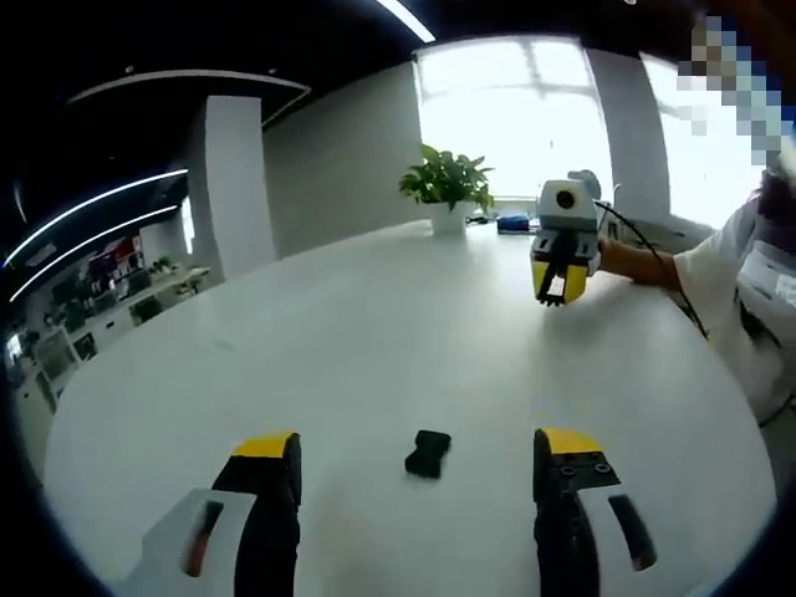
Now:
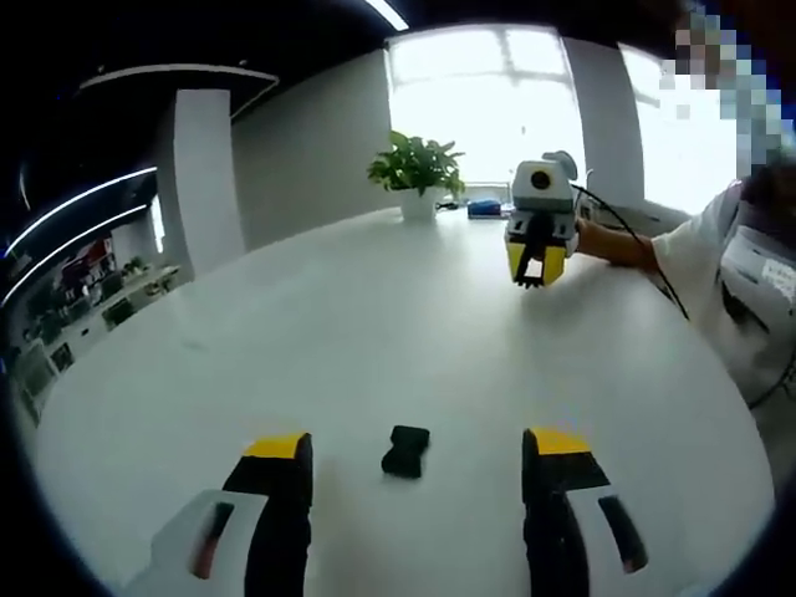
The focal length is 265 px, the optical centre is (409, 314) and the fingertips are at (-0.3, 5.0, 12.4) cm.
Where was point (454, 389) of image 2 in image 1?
[476, 399]
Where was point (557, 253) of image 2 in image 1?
[579, 272]
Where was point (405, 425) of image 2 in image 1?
[428, 430]
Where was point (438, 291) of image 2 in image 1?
[466, 306]
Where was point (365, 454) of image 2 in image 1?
[388, 455]
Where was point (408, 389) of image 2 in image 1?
[432, 397]
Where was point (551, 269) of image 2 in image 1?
[572, 288]
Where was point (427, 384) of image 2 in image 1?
[450, 394]
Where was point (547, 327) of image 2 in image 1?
[570, 345]
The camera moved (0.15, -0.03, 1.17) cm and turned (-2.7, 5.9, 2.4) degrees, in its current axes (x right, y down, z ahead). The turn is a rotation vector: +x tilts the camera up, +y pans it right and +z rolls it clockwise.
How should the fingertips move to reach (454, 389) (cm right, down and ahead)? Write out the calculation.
In image 1: (476, 399)
Lens distortion: small
Corrected for the turn = (476, 399) rotated by (2.7, -5.9, -2.4) degrees = (450, 382)
Parallax in y = 382 − 389 = -7 px, too small to triangulate
Depth by eye ≈ 17.8 cm
Right of the camera ≈ 3.1 cm
Down from the camera ≈ 5.3 cm
From the fingertips = (right, down, depth) − fingertips = (3.1, 5.3, 17.8) − (-0.3, 5.0, 12.4) = (3.4, 0.3, 5.4) cm
If I closed now, would that point be between the fingertips? no
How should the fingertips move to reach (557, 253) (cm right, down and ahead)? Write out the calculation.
In image 1: (579, 272)
Lens distortion: too large to triangulate
Depth by eye ≈ 24.5 cm
Right of the camera ≈ 15.8 cm
Down from the camera ≈ -6.5 cm
From the fingertips = (right, down, depth) − fingertips = (15.8, -6.5, 24.5) − (-0.3, 5.0, 12.4) = (16.1, -11.5, 12.1) cm
If I closed now, would that point be between the fingertips? no
